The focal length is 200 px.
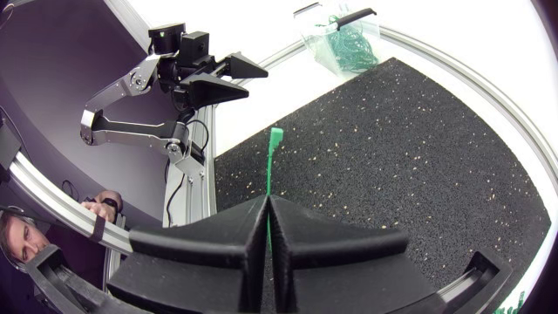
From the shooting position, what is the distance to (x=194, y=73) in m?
0.274

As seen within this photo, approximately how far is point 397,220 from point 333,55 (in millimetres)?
383

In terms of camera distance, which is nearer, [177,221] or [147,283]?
[147,283]

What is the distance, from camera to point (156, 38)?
0.255 meters

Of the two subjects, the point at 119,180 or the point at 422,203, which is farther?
the point at 119,180

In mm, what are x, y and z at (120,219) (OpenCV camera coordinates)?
(-549, 264, 537)

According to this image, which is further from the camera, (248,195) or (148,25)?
(148,25)

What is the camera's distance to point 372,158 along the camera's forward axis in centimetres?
31.5

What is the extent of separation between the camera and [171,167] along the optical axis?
675mm

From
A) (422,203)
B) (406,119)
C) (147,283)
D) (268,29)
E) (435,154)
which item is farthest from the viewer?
(268,29)

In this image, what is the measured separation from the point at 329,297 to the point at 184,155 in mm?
483

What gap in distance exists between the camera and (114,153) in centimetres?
123.4

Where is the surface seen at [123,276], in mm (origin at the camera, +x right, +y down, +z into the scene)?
(-31, 27, 26)

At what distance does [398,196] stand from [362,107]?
0.215 metres

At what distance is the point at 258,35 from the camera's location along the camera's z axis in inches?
27.41

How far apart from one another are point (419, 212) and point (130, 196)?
1651mm

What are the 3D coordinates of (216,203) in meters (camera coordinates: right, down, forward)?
(-0.125, 0.130, 0.432)

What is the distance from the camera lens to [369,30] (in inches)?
15.03

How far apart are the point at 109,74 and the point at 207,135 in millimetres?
1878

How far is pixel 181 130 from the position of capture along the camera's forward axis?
0.446 metres

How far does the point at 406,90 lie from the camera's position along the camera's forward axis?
35.7 cm

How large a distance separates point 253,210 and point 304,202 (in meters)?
0.270

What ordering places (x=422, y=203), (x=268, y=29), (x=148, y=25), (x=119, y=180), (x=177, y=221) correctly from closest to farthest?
(x=422, y=203) → (x=177, y=221) → (x=148, y=25) → (x=268, y=29) → (x=119, y=180)
